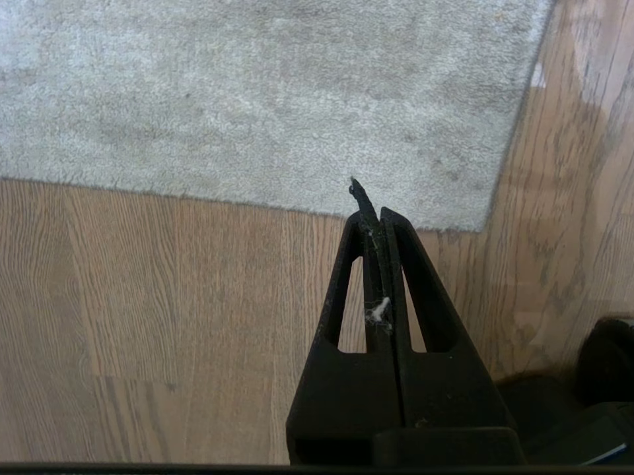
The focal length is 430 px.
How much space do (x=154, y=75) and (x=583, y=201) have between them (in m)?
0.48

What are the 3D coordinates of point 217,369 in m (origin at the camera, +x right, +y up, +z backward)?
(-0.137, -0.184, -0.602)

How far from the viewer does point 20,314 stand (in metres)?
0.59

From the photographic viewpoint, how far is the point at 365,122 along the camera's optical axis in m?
0.44

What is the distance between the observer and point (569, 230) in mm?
484

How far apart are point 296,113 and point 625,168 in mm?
363

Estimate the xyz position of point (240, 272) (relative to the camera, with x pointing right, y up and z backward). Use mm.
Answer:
(-93, -44, -537)

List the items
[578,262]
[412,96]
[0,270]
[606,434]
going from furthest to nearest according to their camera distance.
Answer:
[0,270], [578,262], [412,96], [606,434]

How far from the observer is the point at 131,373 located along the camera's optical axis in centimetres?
61.8

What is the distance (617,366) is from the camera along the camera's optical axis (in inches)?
18.15

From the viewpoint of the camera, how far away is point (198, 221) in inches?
20.22

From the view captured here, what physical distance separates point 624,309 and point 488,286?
179 mm

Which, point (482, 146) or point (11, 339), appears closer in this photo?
point (482, 146)

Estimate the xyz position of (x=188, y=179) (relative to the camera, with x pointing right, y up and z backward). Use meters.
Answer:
(-0.141, 0.064, -0.484)

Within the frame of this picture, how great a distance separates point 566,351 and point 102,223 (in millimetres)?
611

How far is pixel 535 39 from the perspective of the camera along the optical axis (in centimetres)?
40.0

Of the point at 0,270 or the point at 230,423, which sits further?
the point at 230,423

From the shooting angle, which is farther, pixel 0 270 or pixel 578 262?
pixel 0 270

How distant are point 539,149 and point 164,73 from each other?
1.308 feet

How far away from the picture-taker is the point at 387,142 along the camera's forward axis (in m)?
0.45

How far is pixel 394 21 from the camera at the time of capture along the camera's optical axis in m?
0.41

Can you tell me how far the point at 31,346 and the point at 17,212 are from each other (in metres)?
0.20

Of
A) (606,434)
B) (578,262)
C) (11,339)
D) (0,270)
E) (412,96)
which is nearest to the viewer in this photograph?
(606,434)
